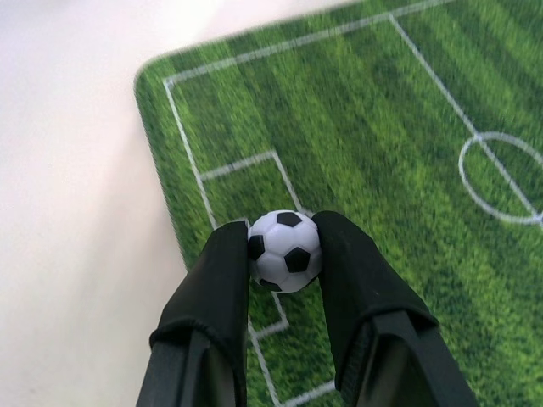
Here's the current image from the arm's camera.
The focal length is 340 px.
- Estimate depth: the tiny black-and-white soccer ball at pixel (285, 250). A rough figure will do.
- 9 centimeters
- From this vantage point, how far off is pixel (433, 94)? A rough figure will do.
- 15 centimeters
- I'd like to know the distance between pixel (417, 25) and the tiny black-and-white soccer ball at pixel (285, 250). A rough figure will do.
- 15 centimeters
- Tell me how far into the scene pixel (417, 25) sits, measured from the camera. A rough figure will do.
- 17 centimeters
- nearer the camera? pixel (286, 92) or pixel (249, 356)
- pixel (249, 356)
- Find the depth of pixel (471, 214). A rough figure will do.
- 13 centimeters
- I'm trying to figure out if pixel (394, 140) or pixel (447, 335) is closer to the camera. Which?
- pixel (447, 335)
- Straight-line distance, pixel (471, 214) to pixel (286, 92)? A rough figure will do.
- 9 centimeters
